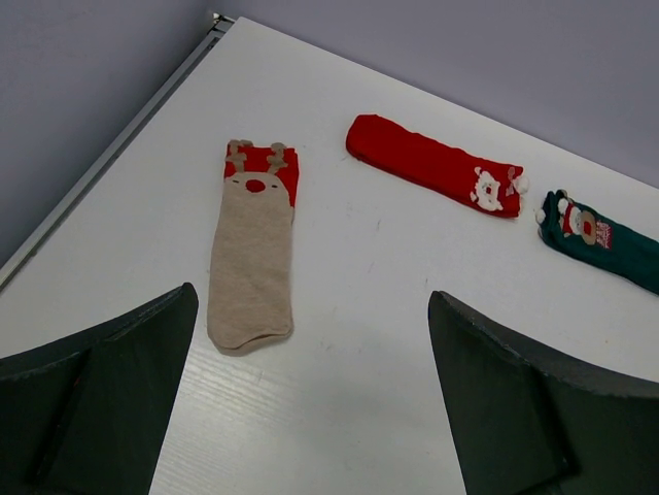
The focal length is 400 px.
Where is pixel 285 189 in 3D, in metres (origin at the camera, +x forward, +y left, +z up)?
(0.453, 0.047, 0.068)

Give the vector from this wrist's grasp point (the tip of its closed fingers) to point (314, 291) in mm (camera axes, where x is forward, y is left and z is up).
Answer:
(268, 8, -25)

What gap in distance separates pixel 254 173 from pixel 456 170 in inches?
10.22

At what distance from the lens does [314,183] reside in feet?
1.586

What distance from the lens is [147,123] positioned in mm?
477

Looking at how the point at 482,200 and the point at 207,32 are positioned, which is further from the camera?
the point at 207,32

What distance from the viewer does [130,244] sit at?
40.2 cm

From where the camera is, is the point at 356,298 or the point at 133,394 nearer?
the point at 133,394

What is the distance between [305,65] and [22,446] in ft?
1.961

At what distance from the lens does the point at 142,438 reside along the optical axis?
10.7 cm

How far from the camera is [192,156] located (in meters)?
0.467

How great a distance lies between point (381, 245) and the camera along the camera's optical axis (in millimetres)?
460

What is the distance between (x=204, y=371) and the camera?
359 mm

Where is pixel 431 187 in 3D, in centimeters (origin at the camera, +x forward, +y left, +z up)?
(51.2, -13.2, 8.0)

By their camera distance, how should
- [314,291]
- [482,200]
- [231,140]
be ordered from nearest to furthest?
[314,291], [231,140], [482,200]

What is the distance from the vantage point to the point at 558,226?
0.499 m

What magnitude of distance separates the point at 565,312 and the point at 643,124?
0.302m

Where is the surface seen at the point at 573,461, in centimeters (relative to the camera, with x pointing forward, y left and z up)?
(6.4, -3.9, -3.4)

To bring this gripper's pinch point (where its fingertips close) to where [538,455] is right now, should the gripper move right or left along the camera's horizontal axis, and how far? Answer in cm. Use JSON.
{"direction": "right", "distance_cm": 4.4}

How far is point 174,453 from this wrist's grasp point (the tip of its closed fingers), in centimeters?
25.9

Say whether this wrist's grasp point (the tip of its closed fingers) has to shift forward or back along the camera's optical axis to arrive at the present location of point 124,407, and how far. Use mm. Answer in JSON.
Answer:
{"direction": "back", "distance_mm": 52}

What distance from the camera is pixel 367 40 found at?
58.2cm

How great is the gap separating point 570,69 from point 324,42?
0.343 metres

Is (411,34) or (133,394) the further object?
(411,34)

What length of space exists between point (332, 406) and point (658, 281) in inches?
17.85

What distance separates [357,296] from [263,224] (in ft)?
0.411

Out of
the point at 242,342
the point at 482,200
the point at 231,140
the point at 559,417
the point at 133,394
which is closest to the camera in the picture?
the point at 559,417
